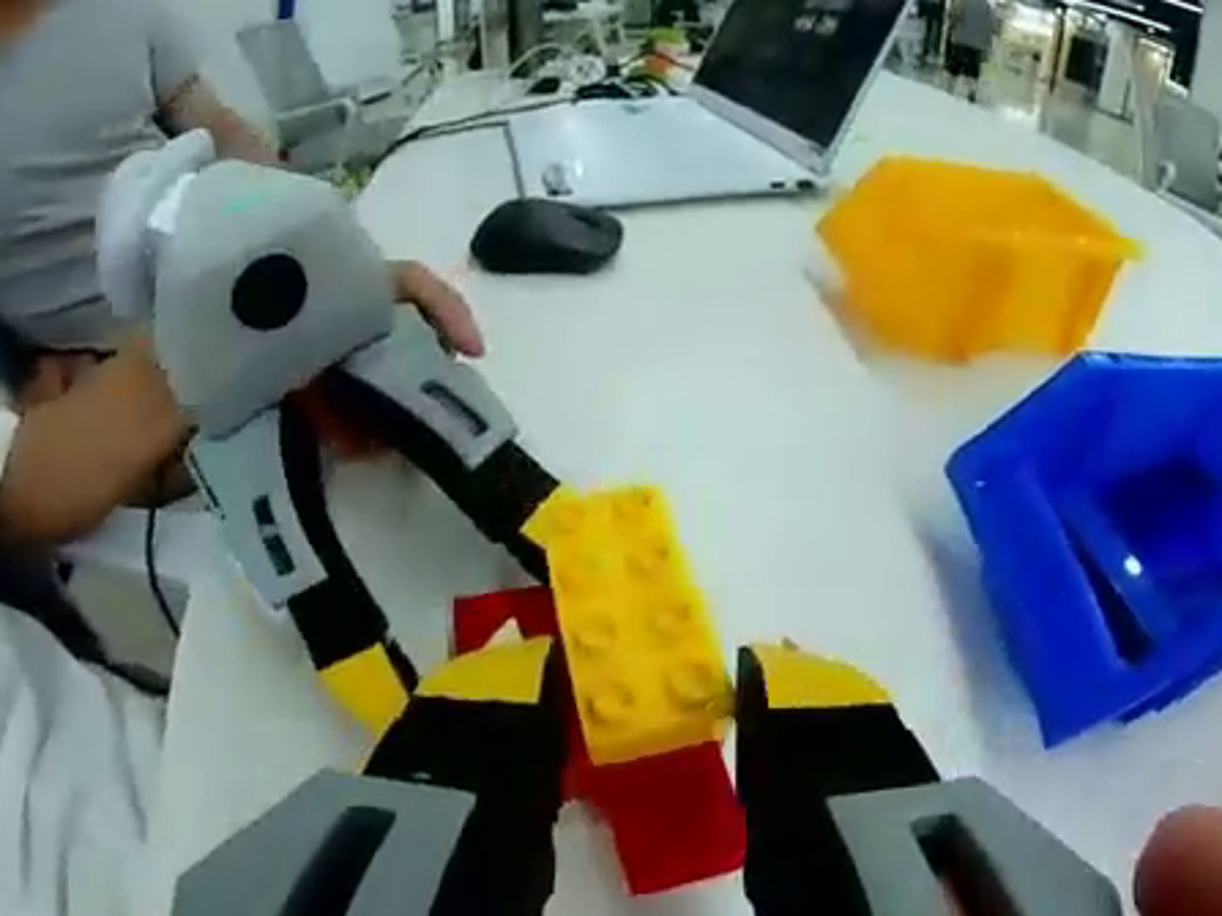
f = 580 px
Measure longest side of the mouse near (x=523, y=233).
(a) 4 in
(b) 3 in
a
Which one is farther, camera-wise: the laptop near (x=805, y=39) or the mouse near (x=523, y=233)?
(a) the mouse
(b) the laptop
b
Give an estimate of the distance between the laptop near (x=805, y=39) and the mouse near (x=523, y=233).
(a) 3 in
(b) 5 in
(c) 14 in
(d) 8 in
c
